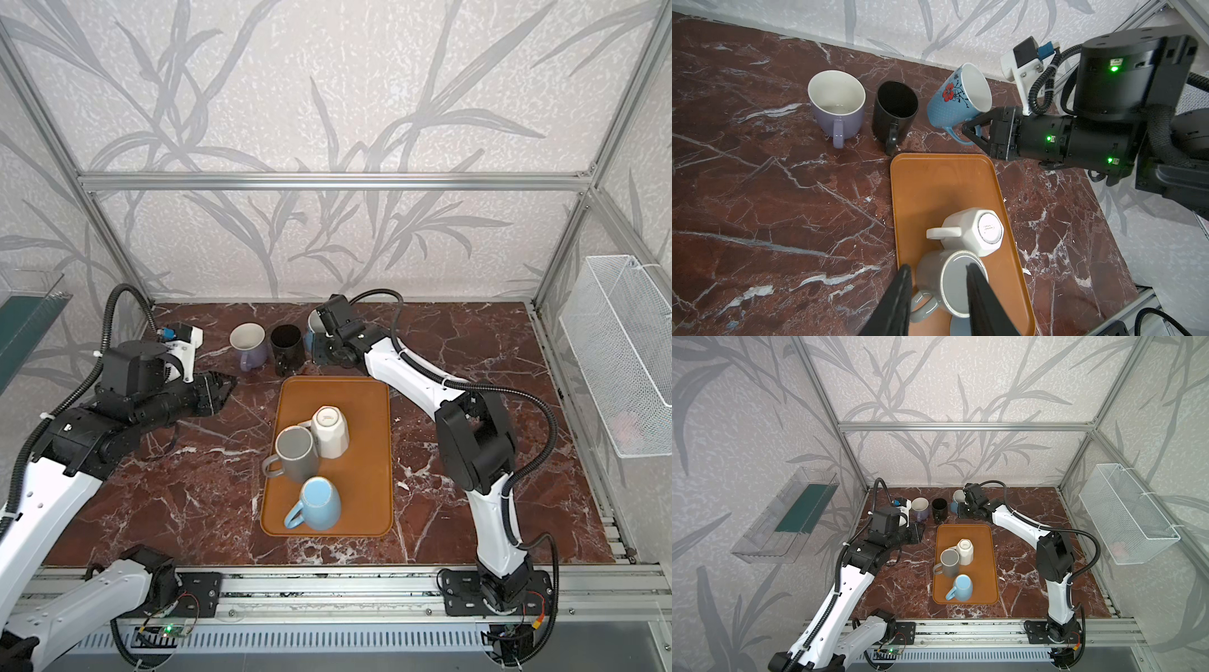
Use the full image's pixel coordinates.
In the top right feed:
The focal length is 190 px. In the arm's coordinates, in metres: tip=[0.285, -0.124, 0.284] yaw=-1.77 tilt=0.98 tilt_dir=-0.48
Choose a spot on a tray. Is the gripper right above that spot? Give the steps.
Tray: pixel (934, 180)
Going straight down, the gripper lands at: (876, 271)
Gap right in the picture ≈ 0.103 m
Gap up in the picture ≈ 0.168 m
Picture right, in the arm's axes = (cos(yaw), sin(yaw)) = (cos(-1.77), sin(-1.77)) = (-0.198, -0.980)
Picture up, in the arm's axes = (-sin(yaw), cos(yaw)) = (0.980, -0.198)
Move = gap right × picture right + gap up × picture up = 0.103 × (-0.198, -0.980) + 0.168 × (0.980, -0.198) = (0.144, -0.134) m
Target = tip + move = (0.285, -0.124) + (0.144, -0.134) = (0.429, -0.258) m
Distance to move = √(0.144² + (-0.134)²) = 0.197 m
Lined up (within 0.02 m)? 0.197 ≥ 0.02, so no
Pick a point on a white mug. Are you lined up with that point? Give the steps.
White mug: pixel (989, 229)
Going straight down, the gripper lands at: (876, 271)
Gap right in the picture ≈ 0.161 m
Gap up in the picture ≈ 0.054 m
Picture right, in the arm's axes = (cos(yaw), sin(yaw)) = (cos(-1.77), sin(-1.77)) = (-0.198, -0.980)
Picture up, in the arm's axes = (-sin(yaw), cos(yaw)) = (0.980, -0.198)
Move = gap right × picture right + gap up × picture up = 0.161 × (-0.198, -0.980) + 0.054 × (0.980, -0.198) = (0.021, -0.168) m
Target = tip + move = (0.285, -0.124) + (0.021, -0.168) = (0.306, -0.292) m
Distance to move = √(0.021² + (-0.168)²) = 0.169 m
Lined up (within 0.02 m)? 0.169 ≥ 0.02, so no
